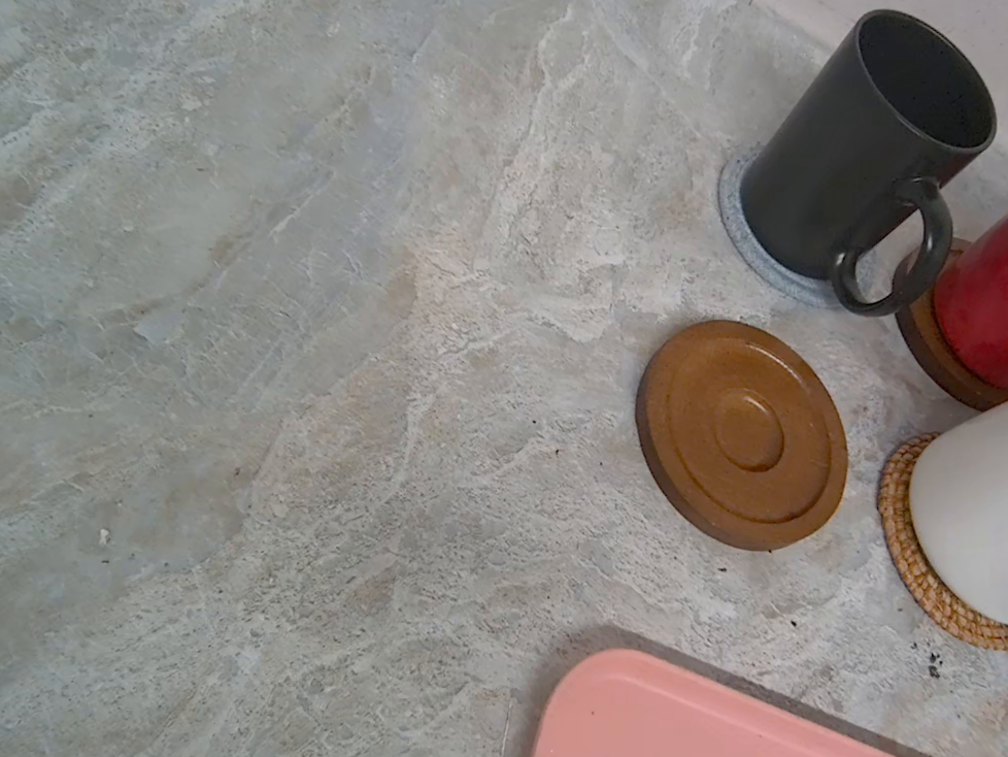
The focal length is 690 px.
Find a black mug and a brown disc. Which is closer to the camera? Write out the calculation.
Black mug: pixel (891, 121), depth ≈ 31.0 cm
Brown disc: pixel (739, 418), depth ≈ 34.2 cm
Depths: 31.0 < 34.2
Answer: black mug
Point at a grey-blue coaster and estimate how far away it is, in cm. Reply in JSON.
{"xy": [808, 289], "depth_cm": 39.5}
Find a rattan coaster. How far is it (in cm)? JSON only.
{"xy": [959, 620], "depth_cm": 33.8}
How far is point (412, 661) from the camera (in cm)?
26.0
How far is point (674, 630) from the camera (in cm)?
29.6
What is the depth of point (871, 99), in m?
0.313
